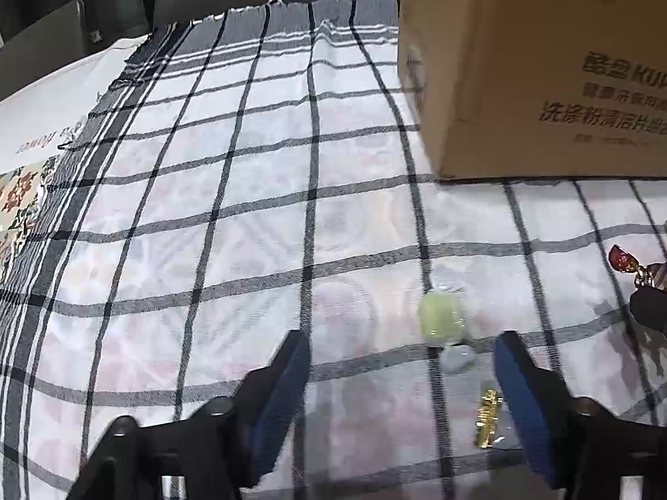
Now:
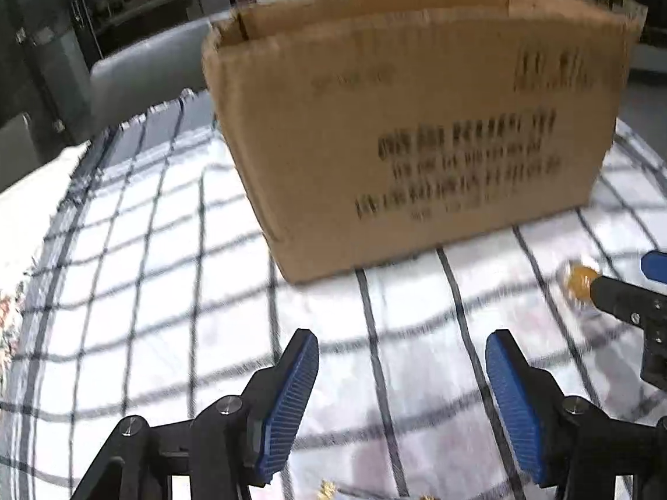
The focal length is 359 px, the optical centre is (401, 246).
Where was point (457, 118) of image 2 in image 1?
[641, 61]
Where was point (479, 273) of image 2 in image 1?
[609, 209]
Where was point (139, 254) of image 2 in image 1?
[227, 130]
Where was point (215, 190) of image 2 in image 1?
[326, 83]
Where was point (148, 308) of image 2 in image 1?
[241, 187]
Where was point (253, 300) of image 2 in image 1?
[390, 189]
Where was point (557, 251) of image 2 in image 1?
[663, 208]
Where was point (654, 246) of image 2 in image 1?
out of view
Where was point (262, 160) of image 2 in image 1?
[496, 29]
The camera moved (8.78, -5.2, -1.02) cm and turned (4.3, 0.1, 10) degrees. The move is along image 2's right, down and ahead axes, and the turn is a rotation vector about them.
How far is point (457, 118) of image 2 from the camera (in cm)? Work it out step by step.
Match in image 1: (641, 61)
Lens distortion: too large to triangulate
Depth ≈ 16.6 cm
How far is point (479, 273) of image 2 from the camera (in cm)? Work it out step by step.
Match in image 1: (609, 209)
Lens distortion: too large to triangulate
Depth ≈ 23.3 cm
